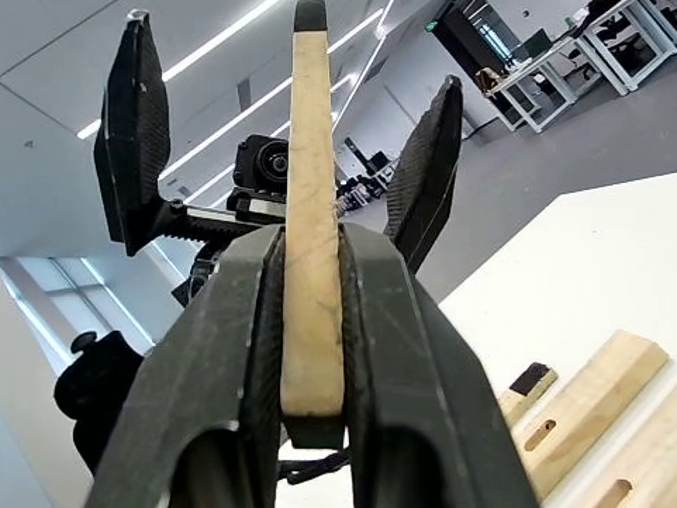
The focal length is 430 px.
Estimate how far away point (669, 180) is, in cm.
52.1
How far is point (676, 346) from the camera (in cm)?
31.8
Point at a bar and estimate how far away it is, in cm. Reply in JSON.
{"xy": [308, 156], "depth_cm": 10.5}
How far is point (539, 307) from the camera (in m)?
0.493
